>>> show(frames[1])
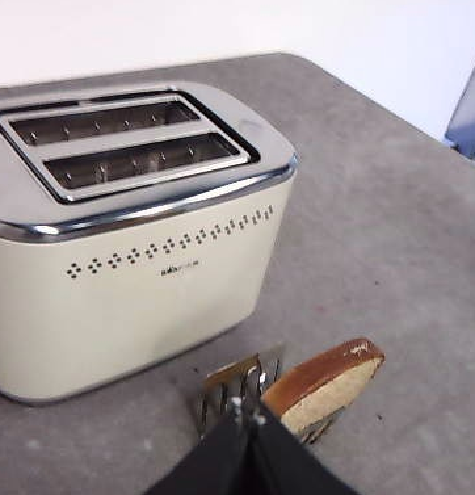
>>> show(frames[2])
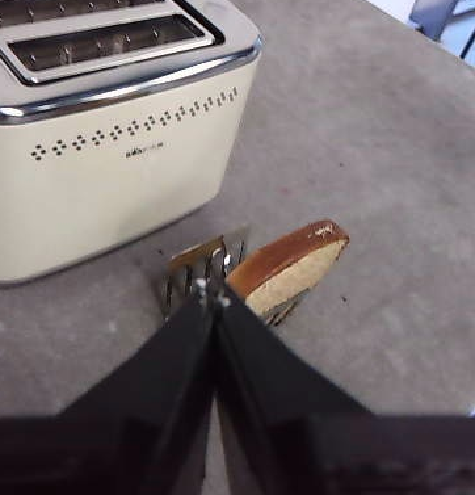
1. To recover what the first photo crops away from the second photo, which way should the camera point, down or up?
down
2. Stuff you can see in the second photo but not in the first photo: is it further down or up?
down
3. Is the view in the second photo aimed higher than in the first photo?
no
